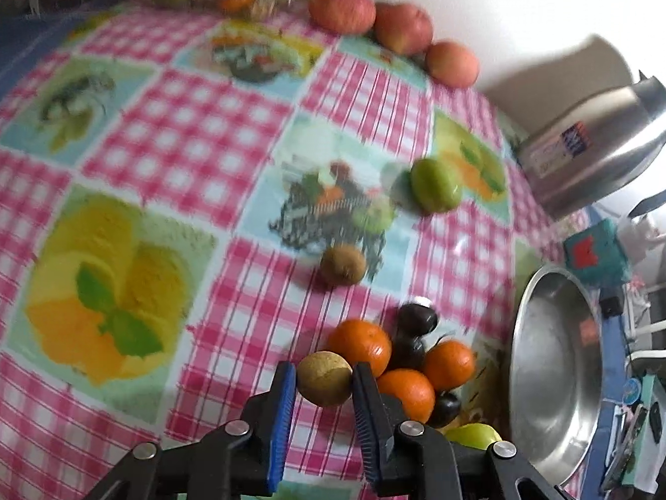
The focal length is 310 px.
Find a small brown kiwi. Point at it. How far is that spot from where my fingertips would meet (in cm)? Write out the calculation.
Where the fingertips would meet: at (319, 368), depth ~ 13.1 cm
Small brown kiwi: at (325, 379), depth ~ 11.8 cm
Forward = object depth - fingertip depth = 11.8 - 13.1 = -1.3 cm
Right of the fingertips ~ 0.2 cm
Down from the fingertips ~ 0.1 cm
Distance = sqrt(forward**2 + right**2 + down**2) = sqrt((-1.3)**2 + 0.2**2 + 0.1**2) = 1.3 cm
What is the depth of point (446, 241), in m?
0.236
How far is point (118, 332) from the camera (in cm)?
14.2
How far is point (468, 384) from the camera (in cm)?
21.2
